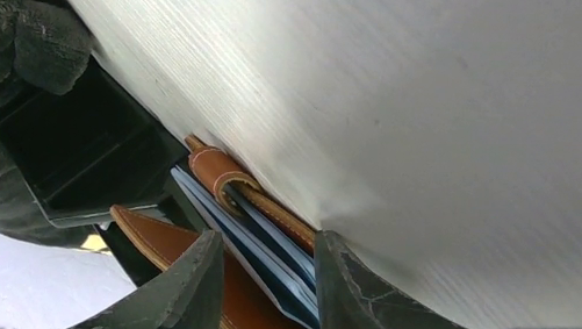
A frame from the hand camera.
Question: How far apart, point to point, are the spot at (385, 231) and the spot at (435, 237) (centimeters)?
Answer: roughly 1.9cm

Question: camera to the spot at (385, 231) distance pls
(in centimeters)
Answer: Around 10.7cm.

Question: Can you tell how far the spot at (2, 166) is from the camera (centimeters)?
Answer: Close to 37.1cm.

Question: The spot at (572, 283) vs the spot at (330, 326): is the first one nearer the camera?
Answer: Yes.

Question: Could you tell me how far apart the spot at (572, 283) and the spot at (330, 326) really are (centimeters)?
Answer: About 5.7cm apart.

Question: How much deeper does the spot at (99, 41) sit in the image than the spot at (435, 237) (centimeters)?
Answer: I'd say 16.5cm.

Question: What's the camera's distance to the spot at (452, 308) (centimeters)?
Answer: It's roughly 10.6cm from the lens.

